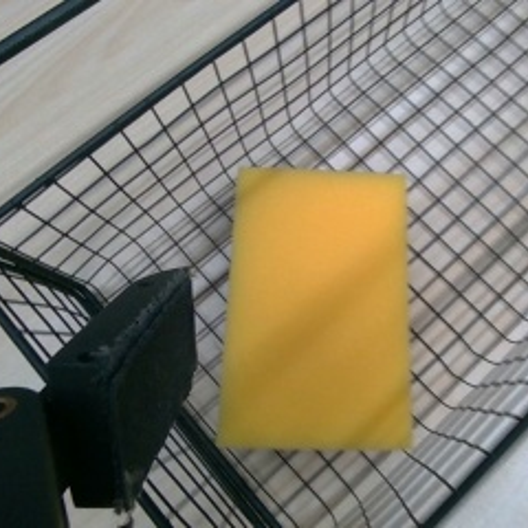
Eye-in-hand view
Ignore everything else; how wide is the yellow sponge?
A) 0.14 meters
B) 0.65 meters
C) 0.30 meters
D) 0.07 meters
D) 0.07 meters
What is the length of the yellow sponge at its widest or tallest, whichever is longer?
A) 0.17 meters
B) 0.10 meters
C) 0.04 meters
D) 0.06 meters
B) 0.10 meters
